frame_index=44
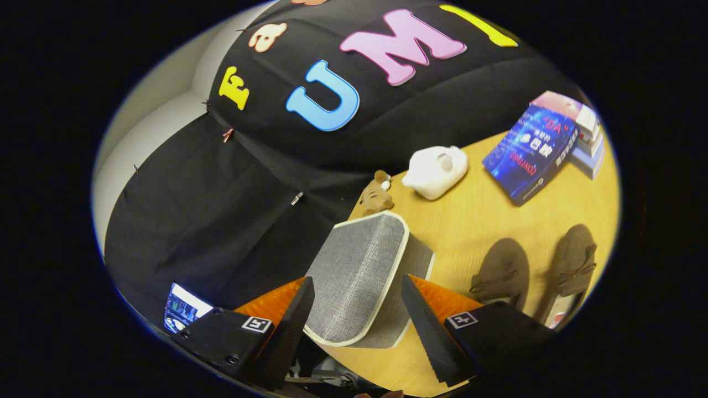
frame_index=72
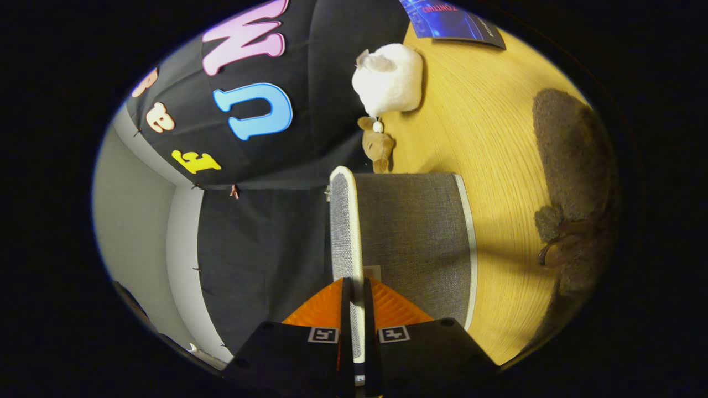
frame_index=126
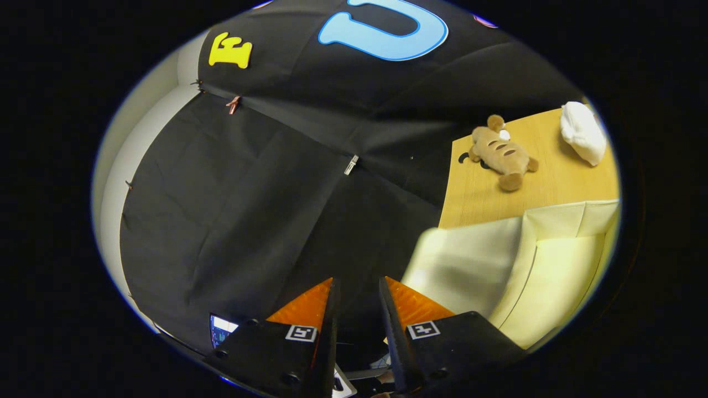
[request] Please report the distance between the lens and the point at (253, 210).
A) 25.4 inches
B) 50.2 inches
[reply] A) 25.4 inches
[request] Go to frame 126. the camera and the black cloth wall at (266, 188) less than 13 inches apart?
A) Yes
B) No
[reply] B) No
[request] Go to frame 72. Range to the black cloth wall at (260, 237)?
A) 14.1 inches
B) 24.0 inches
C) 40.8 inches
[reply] C) 40.8 inches
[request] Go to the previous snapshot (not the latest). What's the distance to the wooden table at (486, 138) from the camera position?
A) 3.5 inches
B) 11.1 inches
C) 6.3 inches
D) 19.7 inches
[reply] C) 6.3 inches
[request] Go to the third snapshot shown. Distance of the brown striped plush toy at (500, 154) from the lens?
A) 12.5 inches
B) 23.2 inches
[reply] A) 12.5 inches
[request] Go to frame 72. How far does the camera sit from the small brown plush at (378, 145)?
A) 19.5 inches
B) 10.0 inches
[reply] A) 19.5 inches
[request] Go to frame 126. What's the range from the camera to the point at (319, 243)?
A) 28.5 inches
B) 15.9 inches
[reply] A) 28.5 inches
